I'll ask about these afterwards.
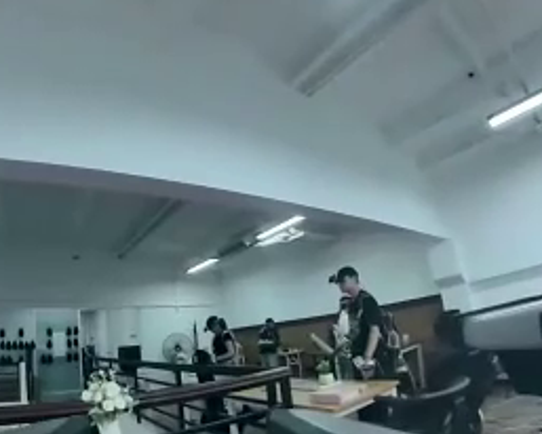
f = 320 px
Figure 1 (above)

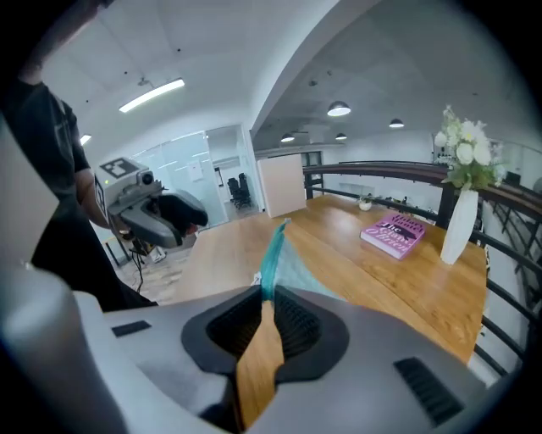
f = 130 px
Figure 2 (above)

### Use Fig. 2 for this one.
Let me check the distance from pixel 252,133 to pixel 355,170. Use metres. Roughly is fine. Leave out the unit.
3.2

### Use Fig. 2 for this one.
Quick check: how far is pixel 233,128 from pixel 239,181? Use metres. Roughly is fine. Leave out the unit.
1.9

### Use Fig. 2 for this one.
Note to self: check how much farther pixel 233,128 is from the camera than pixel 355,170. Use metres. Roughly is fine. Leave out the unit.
2.2

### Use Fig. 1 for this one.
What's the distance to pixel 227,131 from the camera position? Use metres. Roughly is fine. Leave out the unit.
2.3

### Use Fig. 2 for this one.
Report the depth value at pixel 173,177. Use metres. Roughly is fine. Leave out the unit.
2.7

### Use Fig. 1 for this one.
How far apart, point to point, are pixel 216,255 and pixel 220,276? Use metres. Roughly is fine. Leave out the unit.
0.9

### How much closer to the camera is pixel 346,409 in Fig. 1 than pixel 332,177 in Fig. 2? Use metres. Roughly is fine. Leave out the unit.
4.9

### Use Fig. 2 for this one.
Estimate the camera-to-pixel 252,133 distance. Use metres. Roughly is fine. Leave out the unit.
3.0

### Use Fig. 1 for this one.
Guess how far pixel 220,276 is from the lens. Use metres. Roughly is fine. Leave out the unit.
7.0

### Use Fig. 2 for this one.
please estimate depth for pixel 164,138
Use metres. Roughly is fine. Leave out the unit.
2.3

